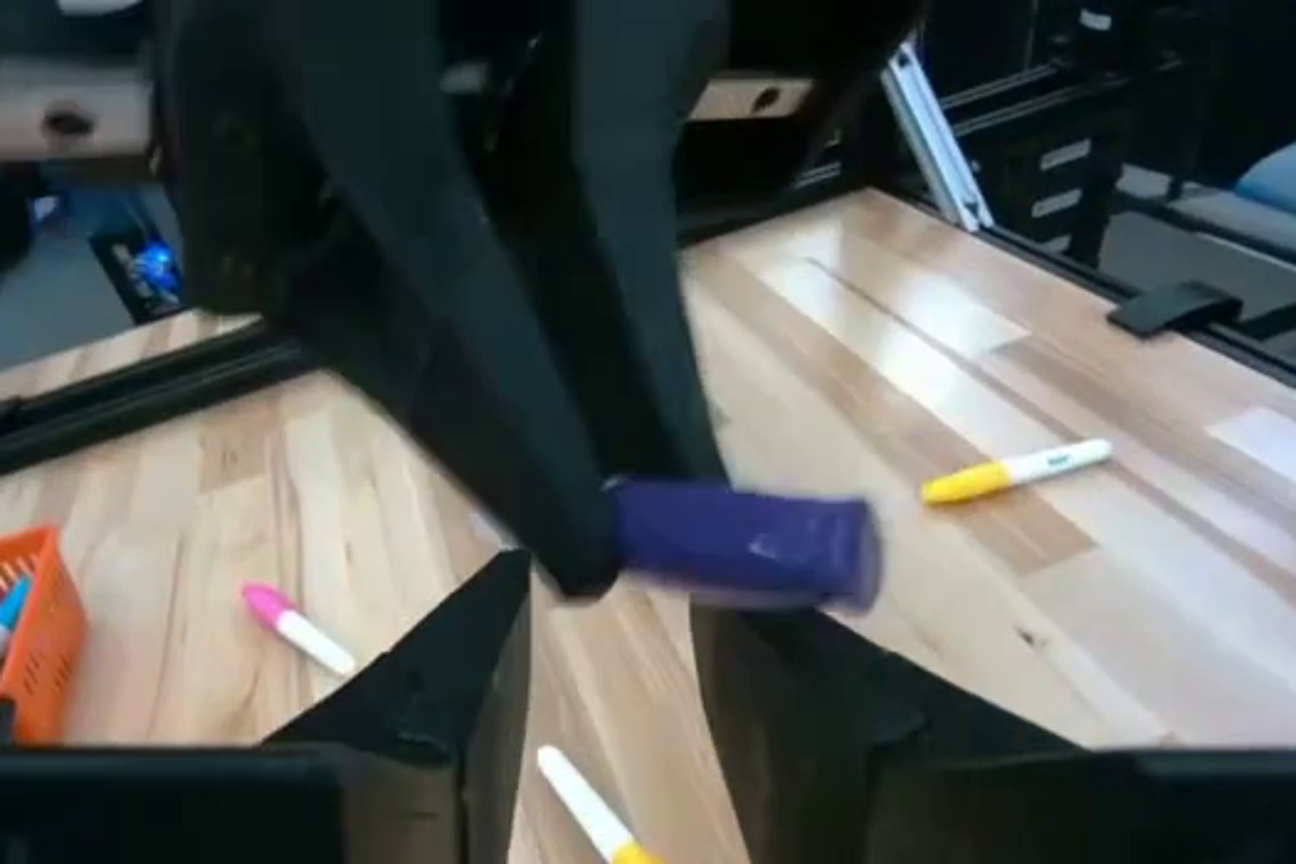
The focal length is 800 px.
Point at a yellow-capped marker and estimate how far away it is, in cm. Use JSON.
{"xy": [973, 482], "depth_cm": 35.4}
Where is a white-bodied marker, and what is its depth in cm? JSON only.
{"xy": [267, 601], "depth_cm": 39.0}
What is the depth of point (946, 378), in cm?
42.9
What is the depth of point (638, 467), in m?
0.101
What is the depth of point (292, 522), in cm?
45.2
